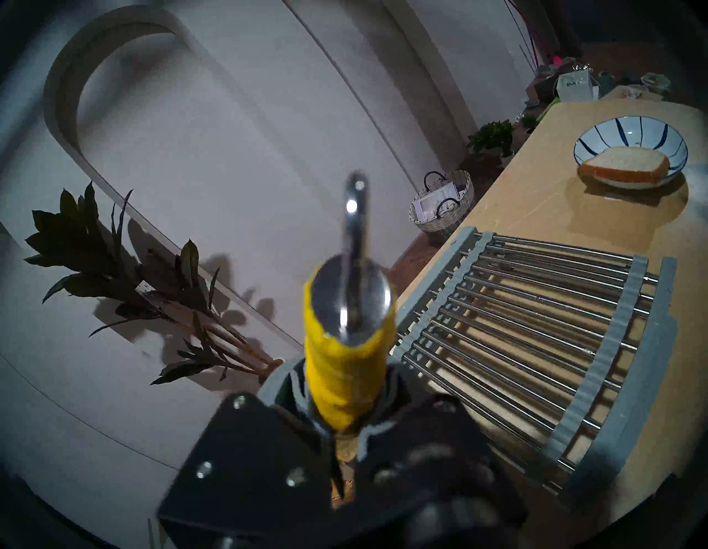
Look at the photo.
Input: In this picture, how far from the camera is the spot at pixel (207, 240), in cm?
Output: ~145.7 centimeters.
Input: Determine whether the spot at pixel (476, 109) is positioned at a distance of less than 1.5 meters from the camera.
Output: No.
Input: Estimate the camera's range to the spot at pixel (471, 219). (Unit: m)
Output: ~0.484 meters.
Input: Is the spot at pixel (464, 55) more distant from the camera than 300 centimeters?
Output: No.
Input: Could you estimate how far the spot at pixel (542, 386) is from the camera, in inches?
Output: ~9.7 inches.
